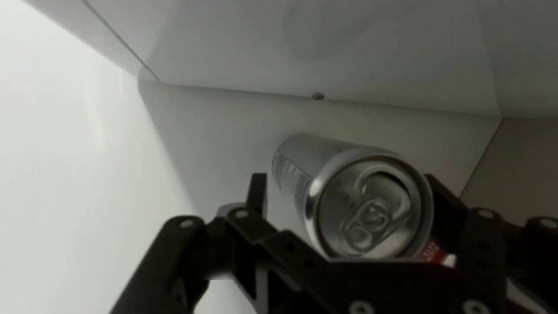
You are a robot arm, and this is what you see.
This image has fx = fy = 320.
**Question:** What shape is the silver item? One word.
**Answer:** Cylindrical

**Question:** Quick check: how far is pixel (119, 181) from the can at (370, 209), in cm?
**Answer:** About 20.1 cm

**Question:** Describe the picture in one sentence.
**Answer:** A silver drink can with a bit of red on its side is near a black gripper, among plain white surfaces.

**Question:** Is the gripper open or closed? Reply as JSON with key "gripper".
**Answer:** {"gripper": "open"}

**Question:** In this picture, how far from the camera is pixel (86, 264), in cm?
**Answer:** About 25.6 cm

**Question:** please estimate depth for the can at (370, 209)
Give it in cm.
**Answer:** About 15.0 cm

